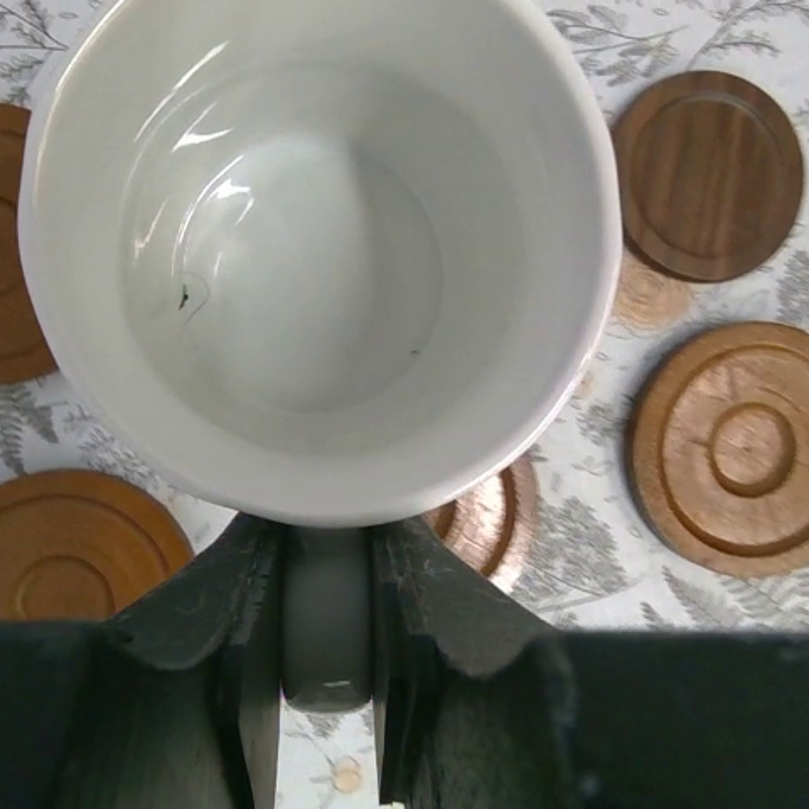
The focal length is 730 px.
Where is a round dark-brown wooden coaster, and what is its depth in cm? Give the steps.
Location: (705, 135)
Edges: (699, 71), (724, 280)
Apparent size = sqrt((724 - 699)^2 + (280 - 71)^2) = 210 px
Physical size ≈ 9.0 cm
Depth = focal length * physical size / apparent size = 730 * 9.0 / 210 = 31.3 cm
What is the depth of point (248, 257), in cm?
11.8
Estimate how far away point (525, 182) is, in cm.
11.2
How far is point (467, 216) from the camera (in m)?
0.119
